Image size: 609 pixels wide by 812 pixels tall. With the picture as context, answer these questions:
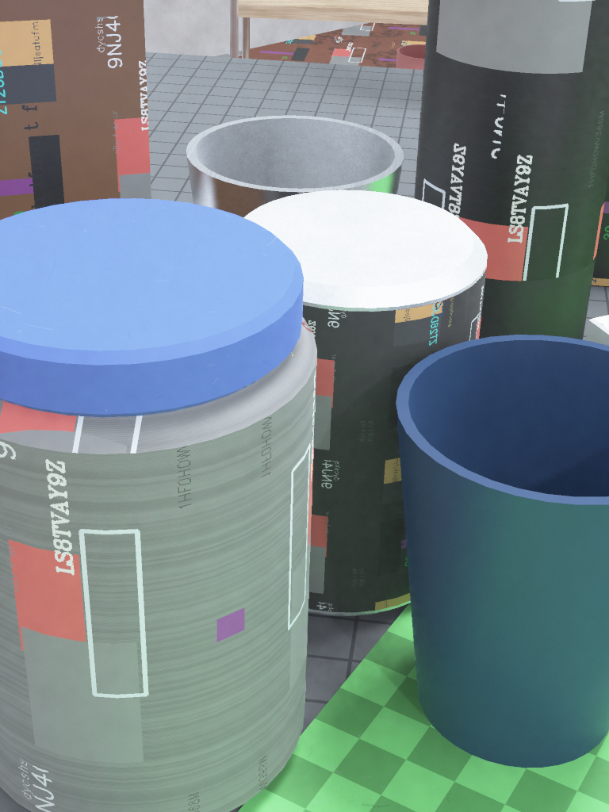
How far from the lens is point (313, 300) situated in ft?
1.08

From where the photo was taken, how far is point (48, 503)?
0.843 feet

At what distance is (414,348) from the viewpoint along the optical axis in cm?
33.7

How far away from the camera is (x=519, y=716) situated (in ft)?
1.06

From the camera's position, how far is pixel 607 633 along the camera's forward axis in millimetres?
307

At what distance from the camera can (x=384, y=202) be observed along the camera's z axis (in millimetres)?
377

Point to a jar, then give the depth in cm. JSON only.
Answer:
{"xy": [151, 507], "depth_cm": 25.7}

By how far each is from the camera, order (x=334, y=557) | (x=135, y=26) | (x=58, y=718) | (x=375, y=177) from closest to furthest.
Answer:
(x=58, y=718) → (x=135, y=26) → (x=334, y=557) → (x=375, y=177)

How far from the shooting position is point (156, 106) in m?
0.79

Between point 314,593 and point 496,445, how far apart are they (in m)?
0.07

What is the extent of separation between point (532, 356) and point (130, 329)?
13.3 centimetres

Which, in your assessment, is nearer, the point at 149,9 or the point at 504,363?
the point at 504,363

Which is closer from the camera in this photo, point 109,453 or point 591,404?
point 109,453

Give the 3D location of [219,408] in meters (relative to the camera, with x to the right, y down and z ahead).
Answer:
(-0.017, 0.001, 0.257)

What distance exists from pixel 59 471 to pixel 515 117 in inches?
10.72

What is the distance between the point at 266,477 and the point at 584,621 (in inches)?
3.45

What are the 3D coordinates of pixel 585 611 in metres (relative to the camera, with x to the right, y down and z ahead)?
(0.066, 0.048, 0.299)

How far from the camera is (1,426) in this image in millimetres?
254
